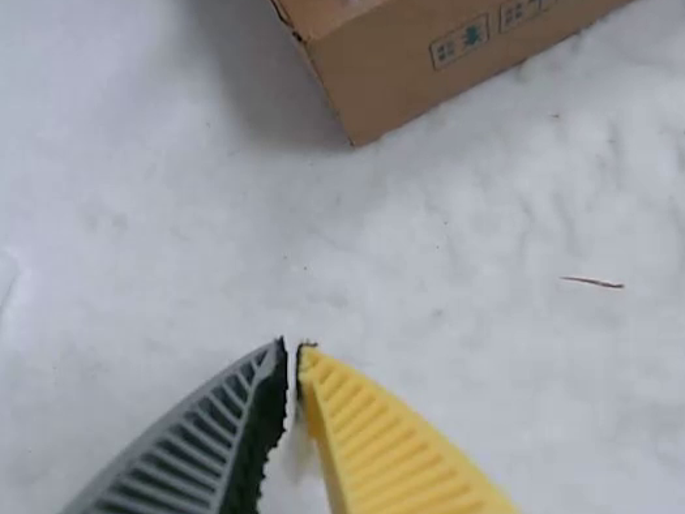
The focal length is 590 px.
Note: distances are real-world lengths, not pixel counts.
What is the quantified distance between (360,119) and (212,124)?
0.07 m

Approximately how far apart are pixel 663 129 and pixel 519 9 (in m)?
0.05

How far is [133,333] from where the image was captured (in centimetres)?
19.2

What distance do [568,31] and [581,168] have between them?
4.7 centimetres

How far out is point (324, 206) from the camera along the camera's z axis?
0.616 ft

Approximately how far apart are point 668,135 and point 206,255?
14.1cm

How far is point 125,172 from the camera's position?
218 millimetres

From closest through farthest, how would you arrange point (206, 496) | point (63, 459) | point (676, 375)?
point (206, 496), point (676, 375), point (63, 459)

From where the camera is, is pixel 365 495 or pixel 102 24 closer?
pixel 365 495

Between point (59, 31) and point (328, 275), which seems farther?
point (59, 31)

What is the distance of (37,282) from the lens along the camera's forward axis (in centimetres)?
21.1

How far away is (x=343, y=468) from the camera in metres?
0.10

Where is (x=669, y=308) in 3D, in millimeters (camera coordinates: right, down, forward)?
(80, 13, 148)

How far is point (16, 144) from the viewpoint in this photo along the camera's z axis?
24.2 centimetres

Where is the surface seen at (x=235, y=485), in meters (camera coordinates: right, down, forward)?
(-0.017, 0.036, 0.094)

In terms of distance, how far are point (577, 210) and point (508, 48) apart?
5.4 cm

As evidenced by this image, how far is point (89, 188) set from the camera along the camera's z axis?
0.723 feet

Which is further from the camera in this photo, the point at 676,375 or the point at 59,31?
the point at 59,31

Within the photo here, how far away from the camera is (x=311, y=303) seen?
176 millimetres

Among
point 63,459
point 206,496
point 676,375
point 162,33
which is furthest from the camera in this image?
point 162,33

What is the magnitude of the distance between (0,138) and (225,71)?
4.14 inches

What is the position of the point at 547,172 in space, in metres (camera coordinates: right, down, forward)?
(0.058, -0.024, 0.170)

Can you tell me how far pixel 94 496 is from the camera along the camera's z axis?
87 mm
